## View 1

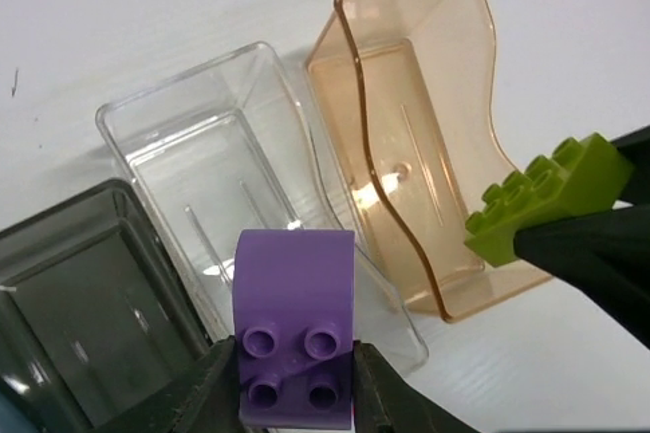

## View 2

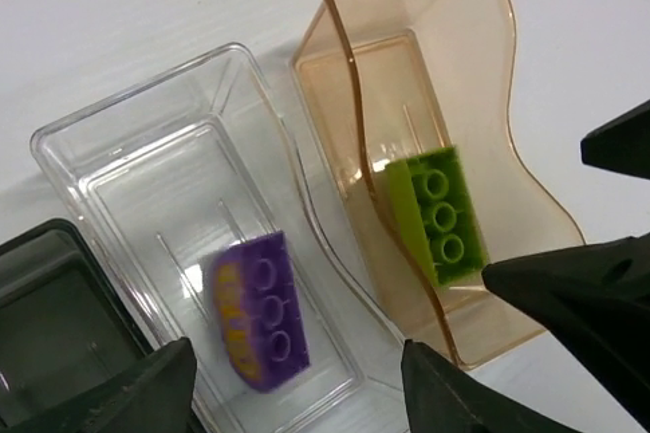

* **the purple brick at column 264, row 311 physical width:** 0.036 m
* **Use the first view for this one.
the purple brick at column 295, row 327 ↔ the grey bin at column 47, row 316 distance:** 0.170 m
